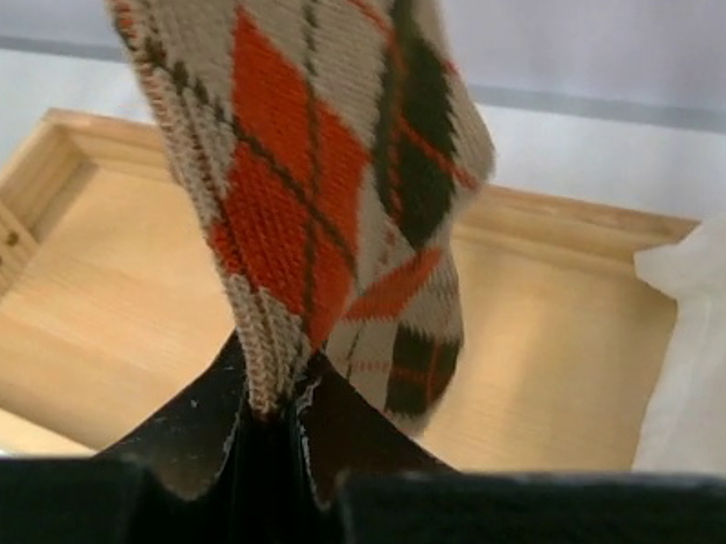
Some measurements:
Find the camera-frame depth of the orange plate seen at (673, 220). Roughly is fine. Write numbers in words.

Can't see any orange plate

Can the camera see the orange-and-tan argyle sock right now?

Yes

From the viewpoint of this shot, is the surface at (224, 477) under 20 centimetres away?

Yes

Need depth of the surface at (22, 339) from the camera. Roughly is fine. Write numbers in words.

Forty-seven centimetres

